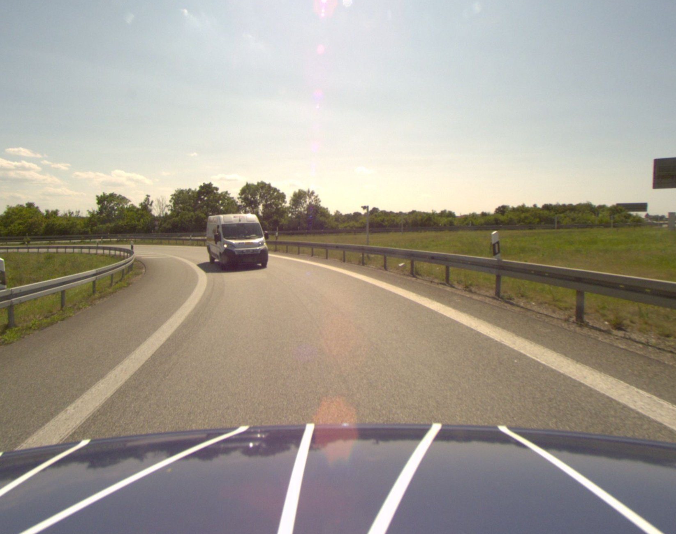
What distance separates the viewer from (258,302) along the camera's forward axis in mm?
9036

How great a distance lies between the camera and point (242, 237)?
1645 cm

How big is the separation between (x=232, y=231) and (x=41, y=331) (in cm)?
1058

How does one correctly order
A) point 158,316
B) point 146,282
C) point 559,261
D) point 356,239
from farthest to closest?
point 356,239 → point 559,261 → point 146,282 → point 158,316

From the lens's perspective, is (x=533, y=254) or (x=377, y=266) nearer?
(x=377, y=266)

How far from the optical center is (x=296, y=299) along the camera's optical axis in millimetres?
9216

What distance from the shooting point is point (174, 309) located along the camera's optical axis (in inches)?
337

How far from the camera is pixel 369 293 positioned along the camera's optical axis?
927 cm

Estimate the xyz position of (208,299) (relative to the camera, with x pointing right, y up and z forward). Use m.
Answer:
(-3.49, -0.84, 9.82)

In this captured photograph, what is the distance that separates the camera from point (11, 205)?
7126 centimetres

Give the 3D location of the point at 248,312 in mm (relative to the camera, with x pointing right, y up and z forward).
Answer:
(-1946, -952, 7896)

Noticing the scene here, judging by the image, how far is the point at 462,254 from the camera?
19.5 m

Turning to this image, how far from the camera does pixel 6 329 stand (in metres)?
7.11

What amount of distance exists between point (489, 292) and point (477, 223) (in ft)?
174

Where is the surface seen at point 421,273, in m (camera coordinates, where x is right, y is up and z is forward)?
(2.47, -0.17, 11.72)

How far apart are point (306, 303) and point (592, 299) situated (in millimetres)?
5295

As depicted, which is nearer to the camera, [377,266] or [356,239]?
[377,266]

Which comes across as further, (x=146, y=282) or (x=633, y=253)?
(x=633, y=253)

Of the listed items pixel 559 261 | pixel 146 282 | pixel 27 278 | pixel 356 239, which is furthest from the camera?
pixel 356 239

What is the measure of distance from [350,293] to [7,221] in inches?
3700

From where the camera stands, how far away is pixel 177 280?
13.7 meters

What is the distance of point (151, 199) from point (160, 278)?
6508 cm

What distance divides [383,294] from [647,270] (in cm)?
837
